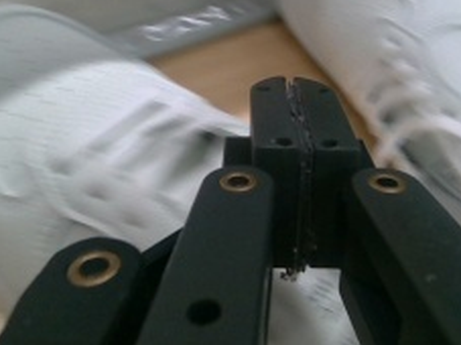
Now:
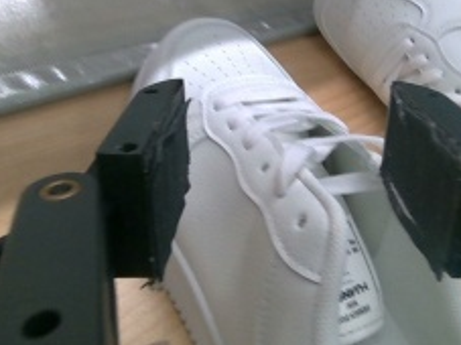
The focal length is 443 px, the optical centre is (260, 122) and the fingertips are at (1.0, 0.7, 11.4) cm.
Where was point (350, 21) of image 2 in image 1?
[319, 11]
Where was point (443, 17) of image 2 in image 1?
[434, 12]
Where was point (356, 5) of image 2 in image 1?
out of view
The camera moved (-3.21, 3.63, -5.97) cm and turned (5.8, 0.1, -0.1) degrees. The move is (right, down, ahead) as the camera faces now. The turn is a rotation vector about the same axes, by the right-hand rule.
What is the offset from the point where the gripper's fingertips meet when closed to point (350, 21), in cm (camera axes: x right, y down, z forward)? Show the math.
Match in image 1: (319, 11)
Lens distortion: small
With the camera's turn undone = (319, 11) rotated by (-5.8, -0.1, 0.1) degrees = (317, 58)
Shift in y = 58 - 21 = 37 px
Pixels from centre = 58 - 122 = -64 px
Depth = (focal length · move down - pixels from centre · move ahead) / shift = (443 · 3.63 - (-64) · (-5.97)) / 37 = (1608.09 - 382.08) / 37 = 1226.01 / 37 = 33.1 cm
Right of the camera = (x - centre x) · depth / focal length = (350 - 260) · 33.1 / 443 = 6.7 cm
Down from the camera = (y - centre y) · depth / focal length = (21 - 122) · 33.1 / 443 = -7.5 cm
Offset = (right, down, depth) - fingertips = (6.7, -7.5, 33.1) - (1.0, 0.7, 11.4) = (5.7, -8.2, 21.7) cm
If I closed now, would that point be between the fingertips? no
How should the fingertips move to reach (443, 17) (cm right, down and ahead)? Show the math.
Match in image 1: (434, 12)
Lens distortion: small
With the camera's turn undone = (434, 12) rotated by (-5.8, -0.1, 0.1) degrees = (430, 59)
Shift in y = 59 - 17 = 42 px
Pixels from centre = 59 - 122 = -63 px
Depth = (focal length · move down - pixels from centre · move ahead) / shift = (443 · 3.63 - (-63) · (-5.97)) / 42 = (1608.09 - 376.11) / 42 = 1231.98 / 42 = 29.3 cm
Right of the camera = (x - centre x) · depth / focal length = (443 - 260) · 29.3 / 443 = 12.1 cm
Down from the camera = (y - centre y) · depth / focal length = (17 - 122) · 29.3 / 443 = -6.9 cm
Offset = (right, down, depth) - fingertips = (12.1, -6.9, 29.3) - (1.0, 0.7, 11.4) = (11.1, -7.6, 17.9) cm
If I closed now, would that point be between the fingertips? no
